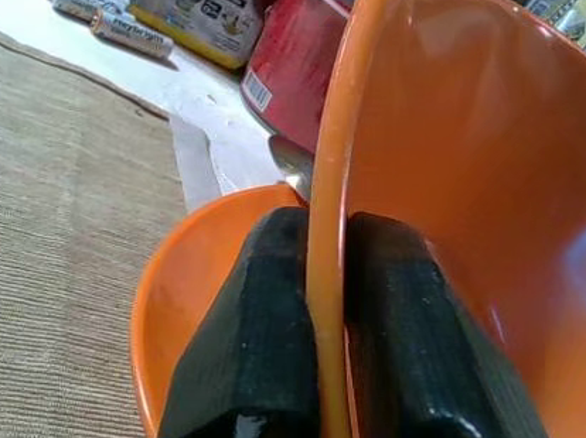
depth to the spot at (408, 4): 0.117 m
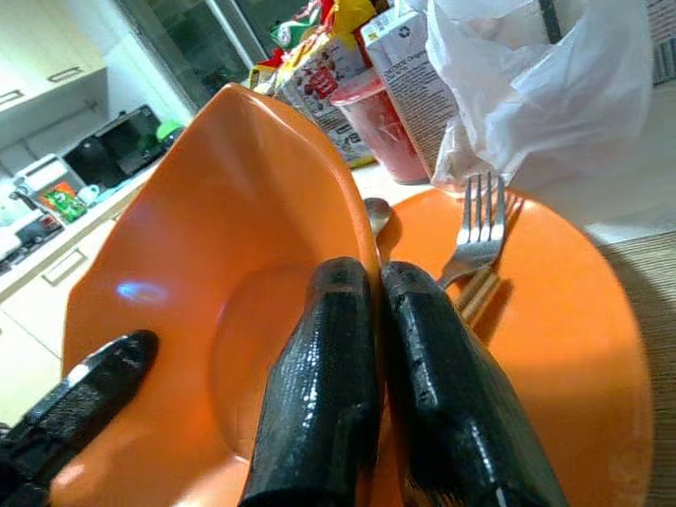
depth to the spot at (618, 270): 0.168 m
